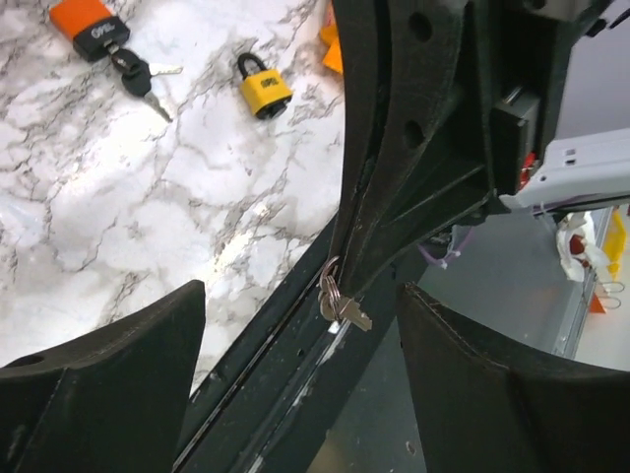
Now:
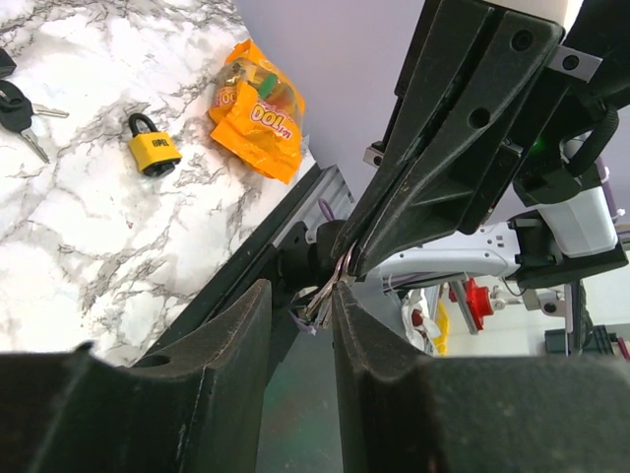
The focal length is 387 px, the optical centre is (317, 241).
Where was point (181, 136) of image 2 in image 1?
[293, 68]
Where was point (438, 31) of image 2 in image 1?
moved
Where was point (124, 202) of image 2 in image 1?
[242, 150]
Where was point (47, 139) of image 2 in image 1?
[167, 98]
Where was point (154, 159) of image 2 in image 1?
[264, 101]
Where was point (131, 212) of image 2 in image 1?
[249, 159]
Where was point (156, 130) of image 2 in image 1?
[265, 68]
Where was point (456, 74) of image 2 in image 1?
moved
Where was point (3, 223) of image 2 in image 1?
[142, 185]
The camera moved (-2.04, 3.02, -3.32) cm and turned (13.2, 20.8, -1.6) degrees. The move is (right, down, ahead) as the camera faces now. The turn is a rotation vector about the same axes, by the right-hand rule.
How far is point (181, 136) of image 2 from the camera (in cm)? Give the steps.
Match in image 1: (293, 68)
Lens distortion: small
Corrected for the turn = (293, 68) rotated by (-13.2, -20.8, 1.6) degrees = (153, 155)
Shift in x = 153 - 181 = -28 px
Pixels from centre = 153 - 317 = -164 px
Depth = (focal length · move right - pixels from centre · move ahead) / shift = (387 · (-2.04) - (-164) · (-3.32)) / (-28) = (-789.48 - 544.48) / (-28) = -1333.96 / (-28) = 47.6 cm
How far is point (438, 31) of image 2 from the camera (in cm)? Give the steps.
Match in image 1: it moved, so can't triangulate
Depth ≈ 16.3 cm
